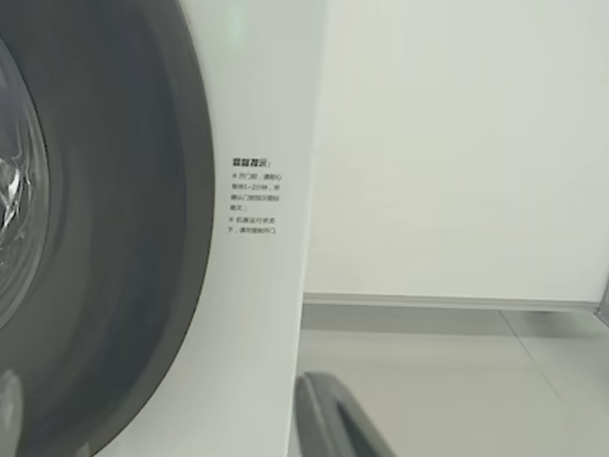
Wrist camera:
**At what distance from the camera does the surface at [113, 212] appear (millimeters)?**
It's roughly 384 mm from the lens.

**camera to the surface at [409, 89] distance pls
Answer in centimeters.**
Roughly 106.9 cm.

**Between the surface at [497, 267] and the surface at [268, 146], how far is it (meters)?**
Just about 0.828 m.

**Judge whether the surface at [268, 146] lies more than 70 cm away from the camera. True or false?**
False.

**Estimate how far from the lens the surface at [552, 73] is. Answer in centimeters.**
Maybe 109.6 cm.

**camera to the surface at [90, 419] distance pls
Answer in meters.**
0.410 m or so.

